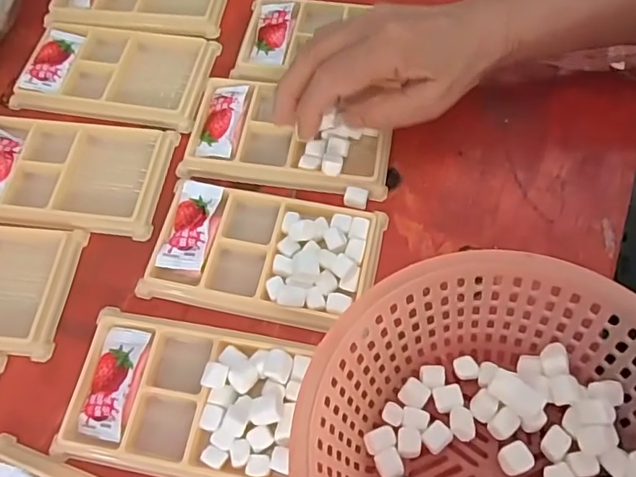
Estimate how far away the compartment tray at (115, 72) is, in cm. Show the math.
Edge pixels: (26, 62), (204, 87)
Real size ≈ 13.1 cm
Size in the image = √((204 − 26)² + (87 − 62)²) = 180 px
Focal length ≈ 530 px
Depth = focal length × real size / size in the image = 530 × 13.1 / 180 = 38.6 cm
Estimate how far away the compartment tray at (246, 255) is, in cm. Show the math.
Edge pixels: (157, 236), (375, 278)
Real size ≈ 13.2 cm
Size in the image = √((375 − 157)² + (278 − 236)²) = 222 px
Depth = focal length × real size / size in the image = 530 × 13.2 / 222 = 31.5 cm
